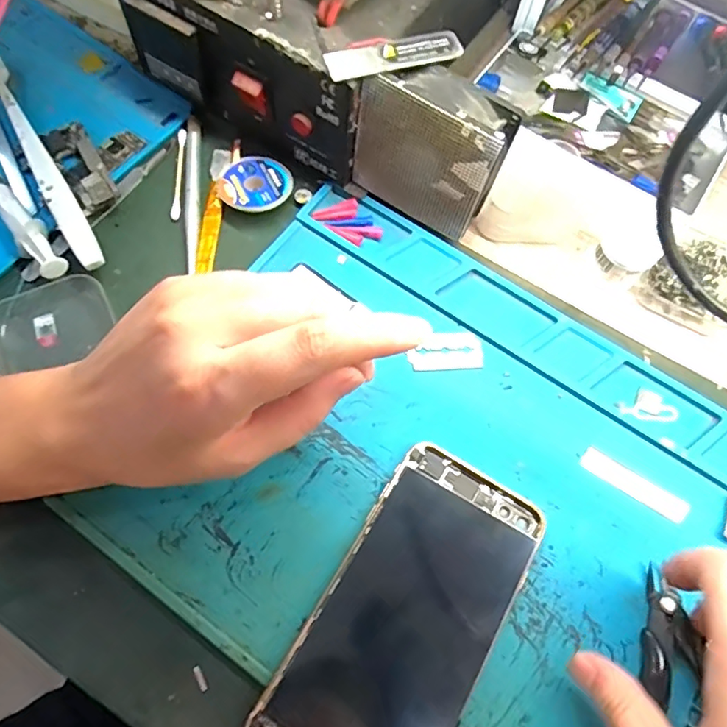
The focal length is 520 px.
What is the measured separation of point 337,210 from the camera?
1.066 ft

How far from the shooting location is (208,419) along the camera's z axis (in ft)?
0.586

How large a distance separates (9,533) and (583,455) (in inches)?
11.45

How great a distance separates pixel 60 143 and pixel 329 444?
0.253 metres

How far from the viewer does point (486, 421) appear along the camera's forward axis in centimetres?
28.5

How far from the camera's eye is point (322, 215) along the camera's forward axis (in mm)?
325

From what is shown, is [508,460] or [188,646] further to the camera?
[508,460]

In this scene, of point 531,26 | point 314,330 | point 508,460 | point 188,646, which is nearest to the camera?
point 314,330

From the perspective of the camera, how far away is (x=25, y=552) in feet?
0.810

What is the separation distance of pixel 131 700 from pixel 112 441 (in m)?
0.123

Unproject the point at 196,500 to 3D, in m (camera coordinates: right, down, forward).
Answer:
(-0.083, 0.068, 0.259)

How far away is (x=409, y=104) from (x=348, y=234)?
0.083 metres

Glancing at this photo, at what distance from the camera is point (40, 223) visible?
0.299 metres

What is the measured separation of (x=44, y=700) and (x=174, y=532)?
323mm

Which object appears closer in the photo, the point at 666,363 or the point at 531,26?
the point at 666,363

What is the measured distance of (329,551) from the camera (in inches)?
9.96

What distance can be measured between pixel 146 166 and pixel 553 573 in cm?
33.5

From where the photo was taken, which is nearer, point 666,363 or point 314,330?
point 314,330

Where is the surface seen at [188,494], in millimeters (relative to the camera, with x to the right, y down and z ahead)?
(-87, 66, 260)

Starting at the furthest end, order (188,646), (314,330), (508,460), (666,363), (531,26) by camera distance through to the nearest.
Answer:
(531,26), (666,363), (508,460), (188,646), (314,330)

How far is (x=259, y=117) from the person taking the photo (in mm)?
318

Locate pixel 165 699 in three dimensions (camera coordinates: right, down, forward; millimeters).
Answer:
(-87, 148, 229)

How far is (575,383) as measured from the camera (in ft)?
0.963
